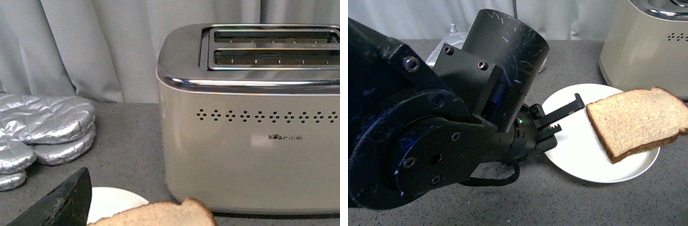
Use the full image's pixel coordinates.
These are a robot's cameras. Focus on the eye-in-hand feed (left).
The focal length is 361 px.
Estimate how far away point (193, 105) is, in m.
0.330
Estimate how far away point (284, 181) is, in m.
0.374
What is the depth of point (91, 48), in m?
0.574
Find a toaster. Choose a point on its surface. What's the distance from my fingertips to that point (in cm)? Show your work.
Where the fingertips would meet: pixel (230, 177), depth: about 10.0 cm
Toaster: pixel (283, 121), depth: about 33.3 cm
Forward = object depth - fingertip depth = 33.3 - 10.0 = 23.3 cm
Right of the fingertips: about 6.7 cm
Down from the fingertips: about 0.0 cm
Distance = sqrt(forward^2 + right^2 + down^2) = sqrt(23.3^2 + 6.7^2 + 0.0^2) = 24.2 cm
